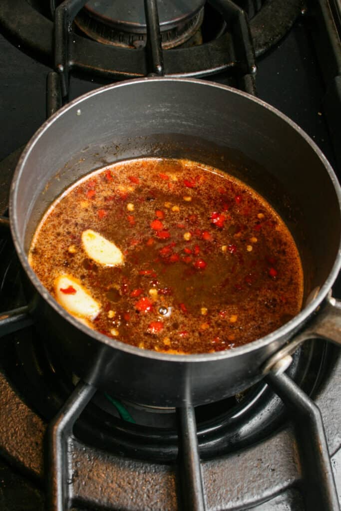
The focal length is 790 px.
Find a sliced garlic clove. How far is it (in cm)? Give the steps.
Position in the image: (76, 298)
Endpoints: (56, 279), (95, 317)
Size in the image = √((95 − 56)² + (317 − 279)²) = 54 px
Real size ≈ 2.7 cm
Distance from the camera = focal length × real size ÷ size in the image = 790 × 2.7 ÷ 54 = 39.5 cm
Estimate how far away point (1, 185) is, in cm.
39.8
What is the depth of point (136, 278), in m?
0.401
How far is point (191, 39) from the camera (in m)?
0.477
